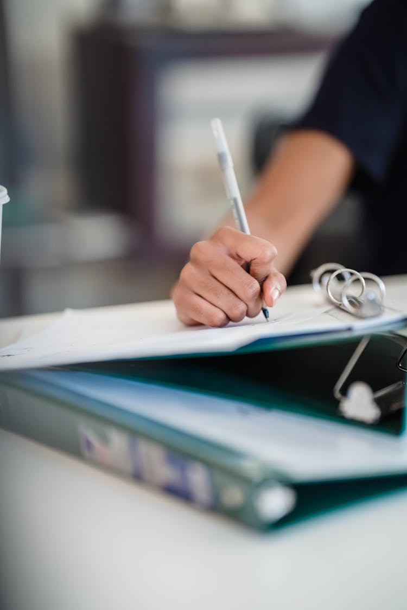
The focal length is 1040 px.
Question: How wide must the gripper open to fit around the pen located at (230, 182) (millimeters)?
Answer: 8 millimeters

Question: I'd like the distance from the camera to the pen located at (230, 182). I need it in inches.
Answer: 27.9 inches

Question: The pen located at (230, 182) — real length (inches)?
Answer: 5.6 inches

